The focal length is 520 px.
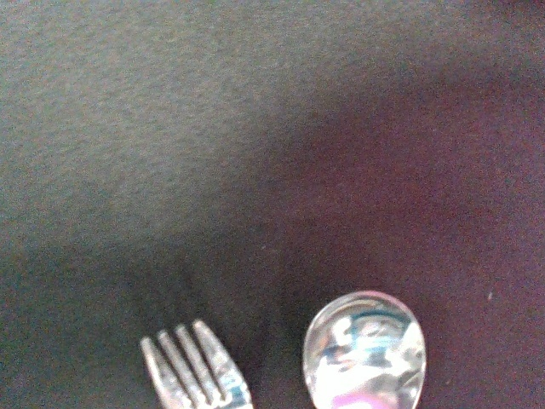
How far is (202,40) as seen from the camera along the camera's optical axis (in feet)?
0.58

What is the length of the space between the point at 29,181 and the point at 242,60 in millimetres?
84

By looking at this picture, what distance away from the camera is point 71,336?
18.1 cm

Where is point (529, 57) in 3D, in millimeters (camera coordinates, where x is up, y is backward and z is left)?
(50, -176, -86)

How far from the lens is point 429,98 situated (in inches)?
6.97

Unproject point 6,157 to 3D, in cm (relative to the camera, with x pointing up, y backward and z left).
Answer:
(1.7, -18.0, 9.2)

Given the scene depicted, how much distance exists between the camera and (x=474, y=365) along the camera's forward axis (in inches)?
7.02

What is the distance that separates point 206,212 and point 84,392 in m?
0.07

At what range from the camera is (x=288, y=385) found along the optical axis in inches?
7.07

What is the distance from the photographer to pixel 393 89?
17.7cm

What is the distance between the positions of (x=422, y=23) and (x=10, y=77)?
0.466 feet

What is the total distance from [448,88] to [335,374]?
10.2cm

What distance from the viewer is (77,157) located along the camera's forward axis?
0.18m

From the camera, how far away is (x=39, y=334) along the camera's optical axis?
0.594 ft

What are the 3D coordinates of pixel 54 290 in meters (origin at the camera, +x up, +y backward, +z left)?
(-0.029, -0.181, 0.076)

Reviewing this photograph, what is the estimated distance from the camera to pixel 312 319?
0.18m

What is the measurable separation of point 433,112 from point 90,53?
0.391 ft
